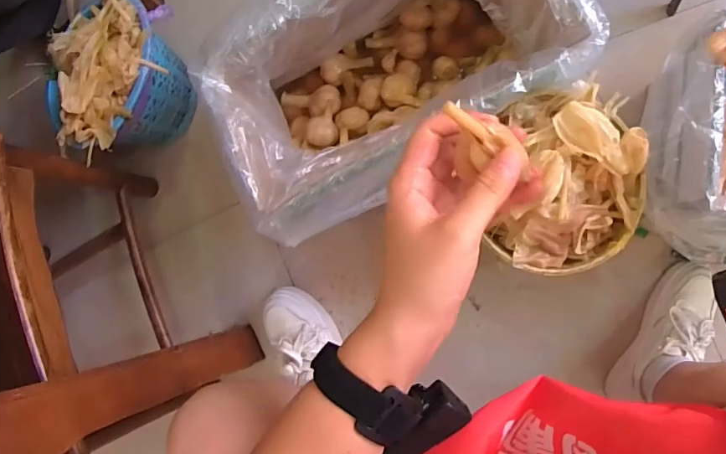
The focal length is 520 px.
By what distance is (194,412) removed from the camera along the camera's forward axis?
1.232 feet

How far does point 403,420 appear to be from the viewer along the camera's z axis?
29.0cm

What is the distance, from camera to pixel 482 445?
1.558 feet

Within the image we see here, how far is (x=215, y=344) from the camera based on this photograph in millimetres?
751

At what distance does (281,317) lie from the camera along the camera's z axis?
0.791 meters

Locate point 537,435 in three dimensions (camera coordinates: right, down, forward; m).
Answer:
(0.169, 0.231, 0.502)

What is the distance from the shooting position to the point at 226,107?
0.572 meters

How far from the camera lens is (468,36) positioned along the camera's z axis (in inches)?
29.60

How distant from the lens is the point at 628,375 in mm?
660

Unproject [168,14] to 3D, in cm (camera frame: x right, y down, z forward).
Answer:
(-33.9, -31.2, 74.2)

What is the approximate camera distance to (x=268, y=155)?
1.952 feet
